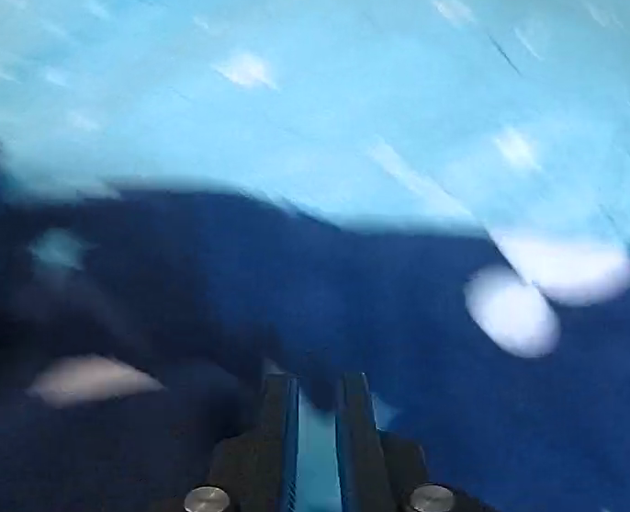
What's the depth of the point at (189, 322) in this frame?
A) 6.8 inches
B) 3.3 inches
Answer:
A
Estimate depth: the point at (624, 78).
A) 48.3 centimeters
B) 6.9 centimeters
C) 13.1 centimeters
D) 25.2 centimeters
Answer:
D
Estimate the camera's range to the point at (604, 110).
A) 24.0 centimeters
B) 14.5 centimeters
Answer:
A
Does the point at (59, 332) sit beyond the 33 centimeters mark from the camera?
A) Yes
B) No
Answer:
B
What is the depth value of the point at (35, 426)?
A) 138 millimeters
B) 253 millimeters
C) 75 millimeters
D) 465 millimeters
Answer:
A
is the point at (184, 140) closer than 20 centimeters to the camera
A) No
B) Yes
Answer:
A
